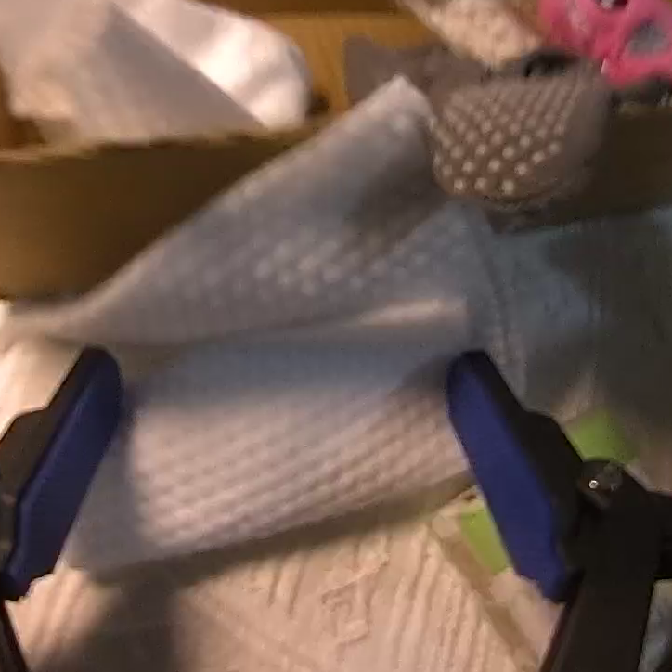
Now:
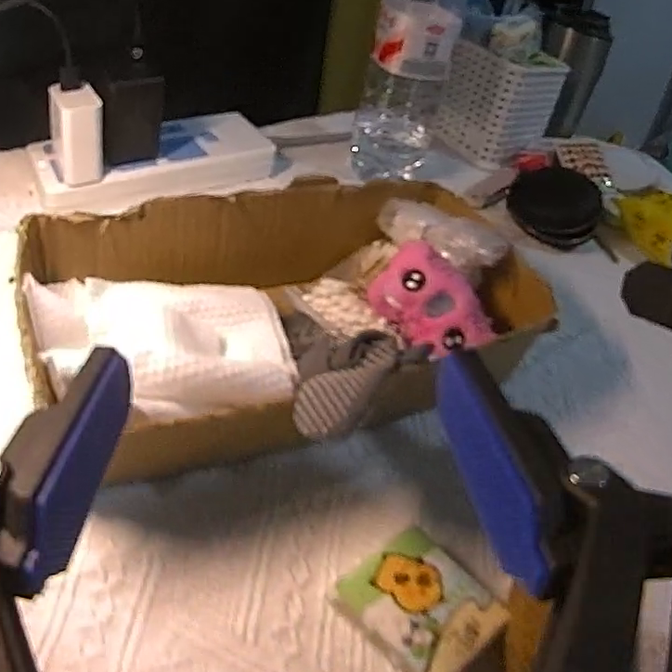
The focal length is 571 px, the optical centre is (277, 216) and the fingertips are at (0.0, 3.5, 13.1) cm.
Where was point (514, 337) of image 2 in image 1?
out of view
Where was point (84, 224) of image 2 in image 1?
out of view
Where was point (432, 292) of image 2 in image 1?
[637, 18]
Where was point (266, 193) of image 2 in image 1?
out of view
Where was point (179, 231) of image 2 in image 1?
out of view
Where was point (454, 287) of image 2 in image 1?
[668, 18]
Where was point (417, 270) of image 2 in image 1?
out of view
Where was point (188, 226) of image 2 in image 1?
out of view
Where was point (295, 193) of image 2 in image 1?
out of view
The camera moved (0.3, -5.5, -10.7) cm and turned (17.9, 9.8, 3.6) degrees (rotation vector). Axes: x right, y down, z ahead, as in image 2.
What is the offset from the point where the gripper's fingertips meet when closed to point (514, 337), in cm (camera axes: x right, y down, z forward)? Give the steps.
Match in image 1: out of view, so can't triangulate
Estimated depth ≈ 25.6 cm
Right of the camera ≈ 11.5 cm
Down from the camera ≈ 5.9 cm
Offset = (right, down, depth) - fingertips = (11.5, 5.9, 25.6) - (0.0, 3.5, 13.1) = (11.5, 2.4, 12.5) cm
Between the fingers? no
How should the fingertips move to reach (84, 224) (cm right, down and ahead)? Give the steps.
Match in image 1: out of view, so can't triangulate
Estimated depth ≈ 27.6 cm
Right of the camera ≈ -9.7 cm
Down from the camera ≈ 0.4 cm
Offset = (right, down, depth) - fingertips = (-9.7, 0.4, 27.6) - (0.0, 3.5, 13.1) = (-9.7, -3.1, 14.5) cm
Between the fingers? no
